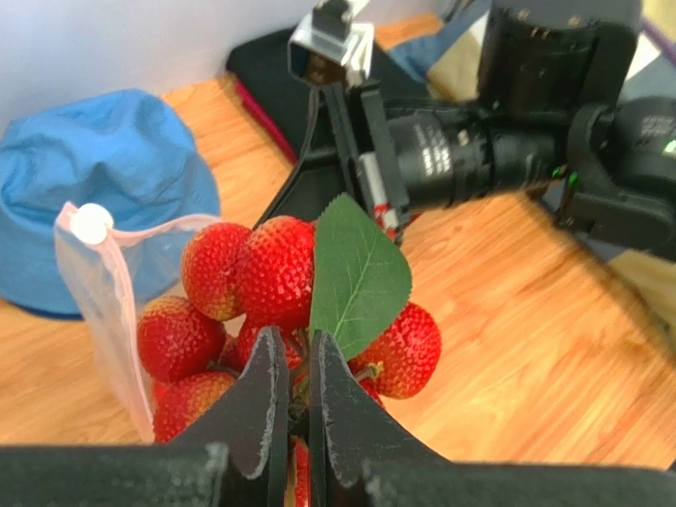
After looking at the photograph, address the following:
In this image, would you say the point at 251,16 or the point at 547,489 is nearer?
the point at 547,489

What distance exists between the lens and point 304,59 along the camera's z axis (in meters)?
0.347

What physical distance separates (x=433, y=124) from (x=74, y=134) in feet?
0.985

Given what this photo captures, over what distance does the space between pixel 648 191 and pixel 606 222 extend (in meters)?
0.024

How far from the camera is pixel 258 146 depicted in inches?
26.88

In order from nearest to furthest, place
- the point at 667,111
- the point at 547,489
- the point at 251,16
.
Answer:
the point at 547,489 → the point at 667,111 → the point at 251,16

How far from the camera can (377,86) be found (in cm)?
30.4

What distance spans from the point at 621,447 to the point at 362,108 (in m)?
0.548

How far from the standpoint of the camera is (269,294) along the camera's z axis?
0.159 meters

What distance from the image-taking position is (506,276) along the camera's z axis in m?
0.709

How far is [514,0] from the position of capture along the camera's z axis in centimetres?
26.3

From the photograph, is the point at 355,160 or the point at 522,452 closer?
the point at 355,160

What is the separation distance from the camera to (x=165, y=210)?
51.1 cm

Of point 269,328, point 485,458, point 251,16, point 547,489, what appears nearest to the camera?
point 547,489

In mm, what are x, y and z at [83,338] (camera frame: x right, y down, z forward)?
(-241, 81, 503)

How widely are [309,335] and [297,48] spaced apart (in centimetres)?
24.5

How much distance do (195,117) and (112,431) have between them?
0.382m

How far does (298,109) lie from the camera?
675 millimetres

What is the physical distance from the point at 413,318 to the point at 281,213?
15.5 cm

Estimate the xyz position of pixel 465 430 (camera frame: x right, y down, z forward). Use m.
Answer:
(0.134, 0.188, 0.587)

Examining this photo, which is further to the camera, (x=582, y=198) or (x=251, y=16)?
(x=251, y=16)

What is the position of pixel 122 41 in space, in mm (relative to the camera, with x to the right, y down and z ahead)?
(-225, -220, 566)

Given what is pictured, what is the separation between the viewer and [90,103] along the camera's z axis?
20.18 inches
